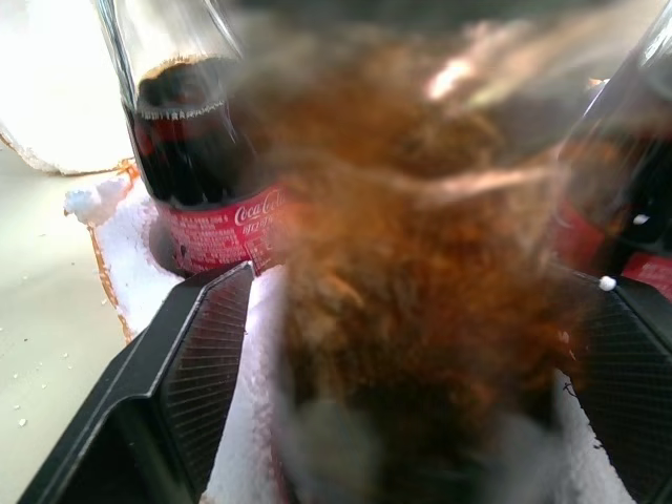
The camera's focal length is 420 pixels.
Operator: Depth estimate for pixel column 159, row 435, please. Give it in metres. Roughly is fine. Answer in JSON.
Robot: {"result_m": 0.06}
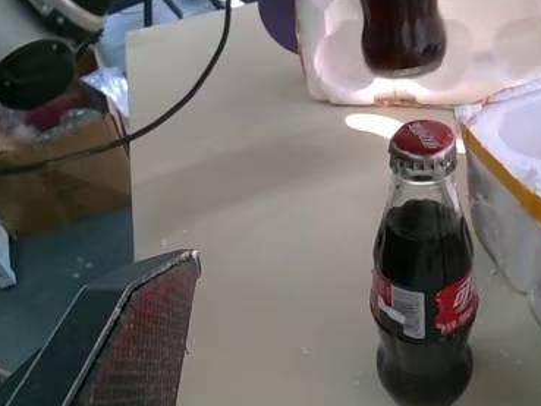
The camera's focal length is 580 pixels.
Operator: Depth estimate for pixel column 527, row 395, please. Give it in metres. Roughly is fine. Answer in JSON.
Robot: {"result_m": 0.32}
